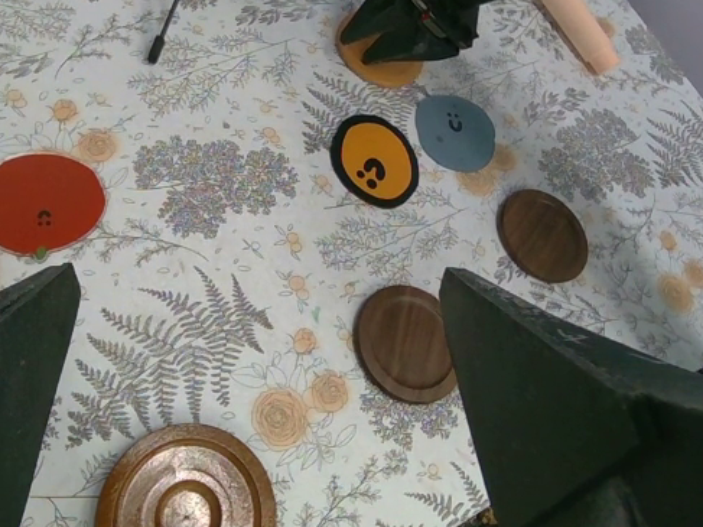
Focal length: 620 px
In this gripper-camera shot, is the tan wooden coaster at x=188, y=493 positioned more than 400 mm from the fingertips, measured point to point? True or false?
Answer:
false
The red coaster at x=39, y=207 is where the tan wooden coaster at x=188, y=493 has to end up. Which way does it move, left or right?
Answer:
left
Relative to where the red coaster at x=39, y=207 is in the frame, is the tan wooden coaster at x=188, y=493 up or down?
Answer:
down
